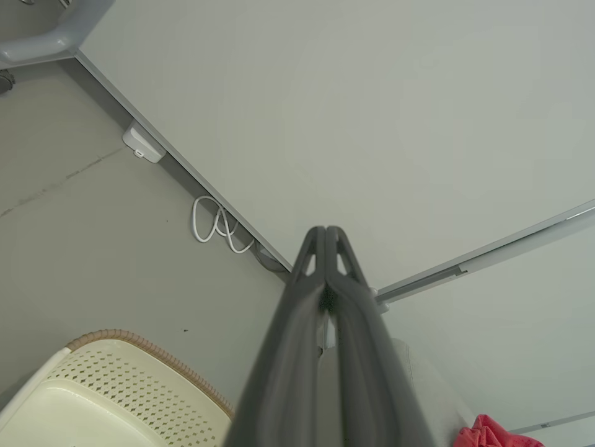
- Compute the depth of point (112, 46) in camera coordinates. Report lengths in inches.
= 25.3
- From the camera's point of view, which is nearer: point (154, 264) or point (278, 285)?
= point (154, 264)
- Quick check: how far is point (261, 261) from point (124, 220) (inches)?
= 15.8
- What's the depth of point (261, 261) in this frame (inches)?
= 37.6
- What's the spatial distance between point (278, 285) and point (5, 238) (inches)?
= 25.2
